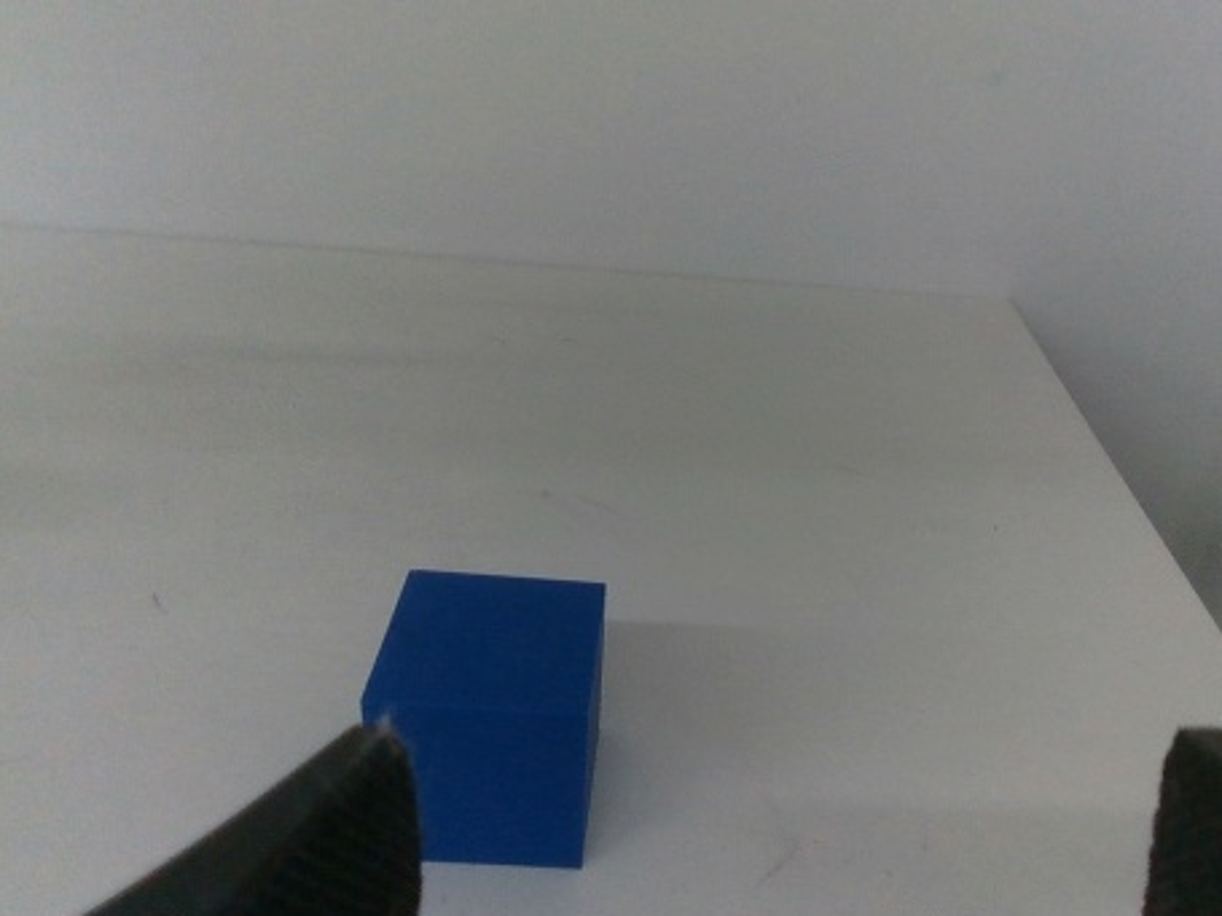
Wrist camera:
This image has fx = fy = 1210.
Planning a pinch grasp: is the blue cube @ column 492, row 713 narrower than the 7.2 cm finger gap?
Yes
